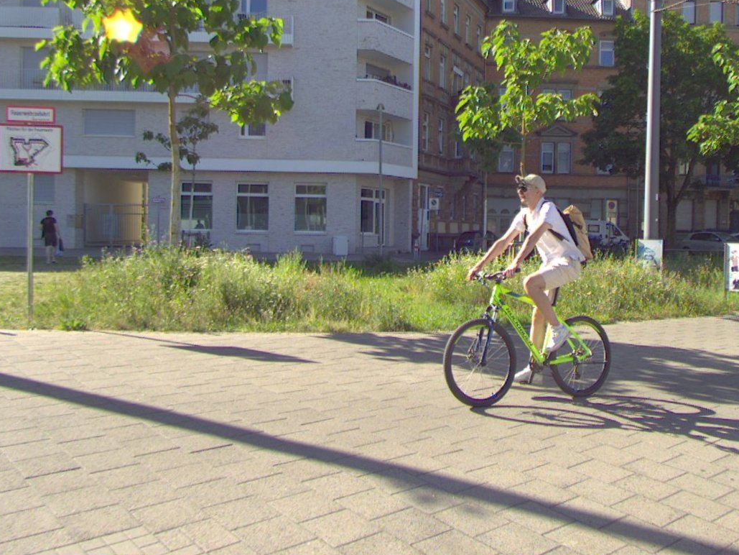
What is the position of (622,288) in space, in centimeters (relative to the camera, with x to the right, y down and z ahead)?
(443, 18, 1239)

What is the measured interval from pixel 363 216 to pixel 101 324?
31.0 meters

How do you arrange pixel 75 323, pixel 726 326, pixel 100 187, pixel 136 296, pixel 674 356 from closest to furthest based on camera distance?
pixel 674 356 < pixel 75 323 < pixel 136 296 < pixel 726 326 < pixel 100 187

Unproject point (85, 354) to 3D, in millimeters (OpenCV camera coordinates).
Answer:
(-2759, 706, 7045)

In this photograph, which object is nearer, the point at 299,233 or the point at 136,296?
the point at 136,296

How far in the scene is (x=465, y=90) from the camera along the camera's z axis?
1294 cm

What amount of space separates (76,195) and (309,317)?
1132 inches

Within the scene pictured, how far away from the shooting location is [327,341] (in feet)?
26.7

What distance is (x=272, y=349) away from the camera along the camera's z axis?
7.58 metres

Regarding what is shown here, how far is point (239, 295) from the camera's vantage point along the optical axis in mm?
10008

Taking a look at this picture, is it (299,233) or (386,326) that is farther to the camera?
(299,233)

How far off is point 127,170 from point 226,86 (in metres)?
26.8

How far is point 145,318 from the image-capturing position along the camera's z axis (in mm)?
9236

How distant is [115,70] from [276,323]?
12.5 feet

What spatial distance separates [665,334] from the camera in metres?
9.57

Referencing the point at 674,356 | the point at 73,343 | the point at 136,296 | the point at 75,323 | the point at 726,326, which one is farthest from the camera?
the point at 726,326

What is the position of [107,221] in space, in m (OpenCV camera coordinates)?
(-12.97, -2.72, 35.57)

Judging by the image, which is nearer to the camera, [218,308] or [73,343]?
[73,343]

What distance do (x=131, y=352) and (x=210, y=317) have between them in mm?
2505

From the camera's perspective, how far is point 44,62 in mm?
10970

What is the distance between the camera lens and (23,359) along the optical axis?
6.69 m

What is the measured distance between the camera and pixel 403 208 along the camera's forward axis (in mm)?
37532

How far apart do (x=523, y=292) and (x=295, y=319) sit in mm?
4287
